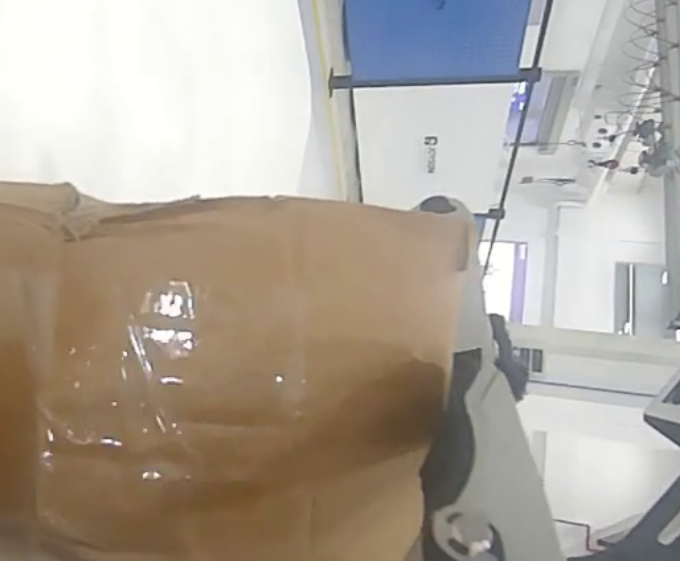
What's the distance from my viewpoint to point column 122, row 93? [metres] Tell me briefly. Along the camera's viewing axis, point column 122, row 93 is 0.288 metres out.
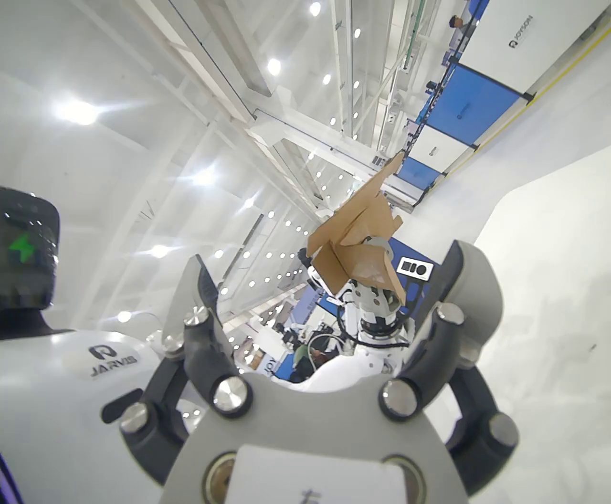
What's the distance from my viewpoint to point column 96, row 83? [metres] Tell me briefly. Along the camera's viewing axis, point column 96, row 83 is 2.773 metres out.
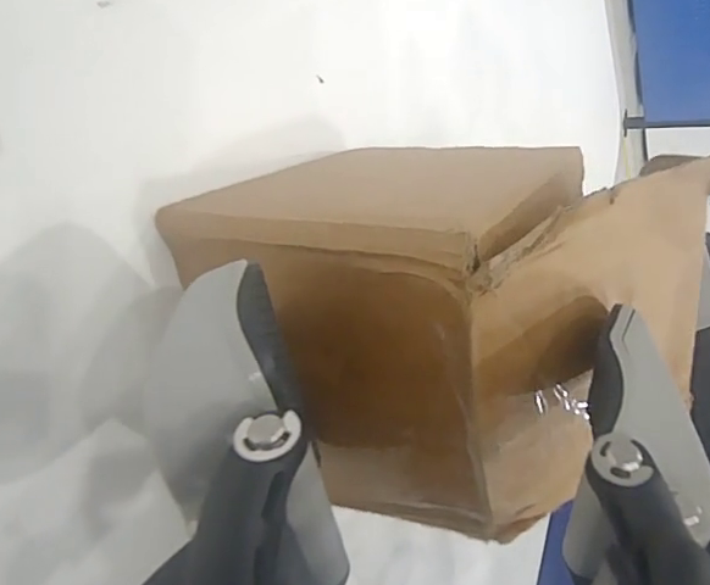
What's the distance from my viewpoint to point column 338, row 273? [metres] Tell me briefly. Along the camera's viewing axis, point column 338, row 273 is 0.114 metres out.
